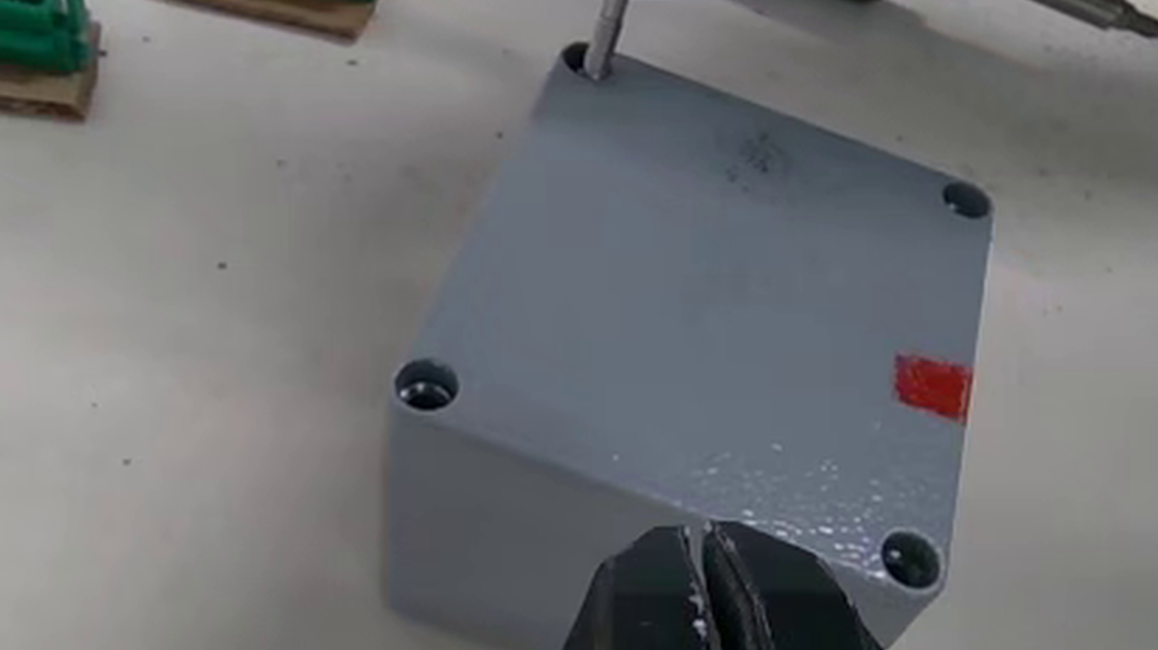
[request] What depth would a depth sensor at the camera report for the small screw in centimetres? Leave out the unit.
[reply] 16
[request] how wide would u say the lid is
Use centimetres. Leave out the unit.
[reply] 7
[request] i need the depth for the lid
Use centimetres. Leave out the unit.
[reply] 14
